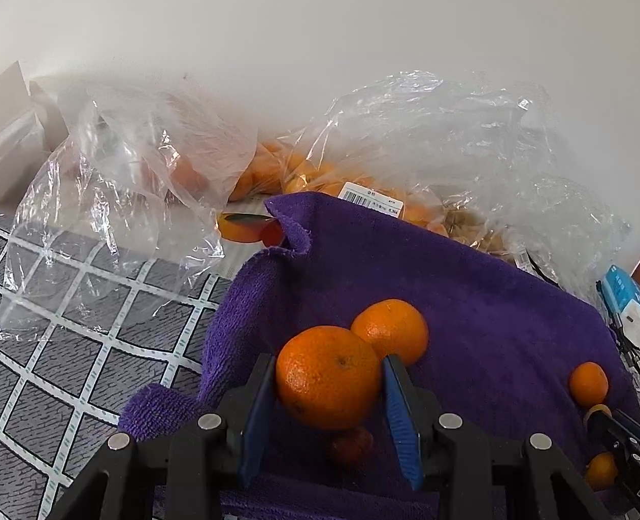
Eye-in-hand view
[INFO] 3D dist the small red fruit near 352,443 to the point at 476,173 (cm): 31
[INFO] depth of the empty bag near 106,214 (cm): 17
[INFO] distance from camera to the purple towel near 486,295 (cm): 24
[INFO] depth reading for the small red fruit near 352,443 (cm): 11
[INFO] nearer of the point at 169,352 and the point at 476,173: point at 169,352
